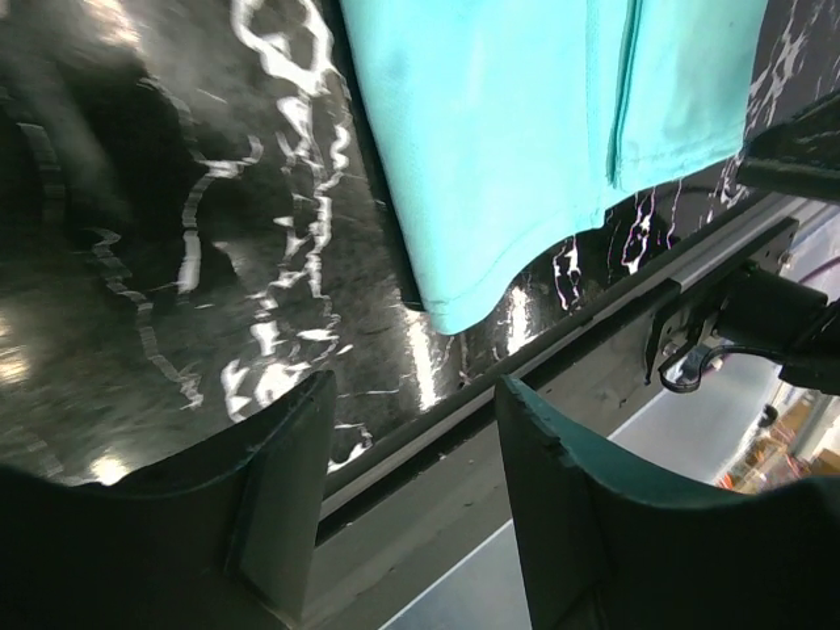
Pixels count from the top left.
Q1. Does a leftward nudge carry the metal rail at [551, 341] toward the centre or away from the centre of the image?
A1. toward the centre

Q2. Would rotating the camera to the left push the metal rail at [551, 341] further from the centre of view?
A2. yes

